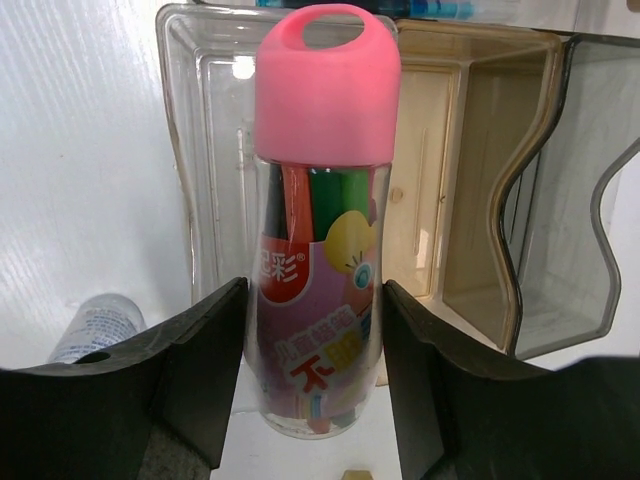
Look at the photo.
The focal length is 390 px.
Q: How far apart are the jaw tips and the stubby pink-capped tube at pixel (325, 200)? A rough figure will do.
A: ~5 cm
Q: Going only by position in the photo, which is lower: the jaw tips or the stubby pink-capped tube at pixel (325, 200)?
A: the jaw tips
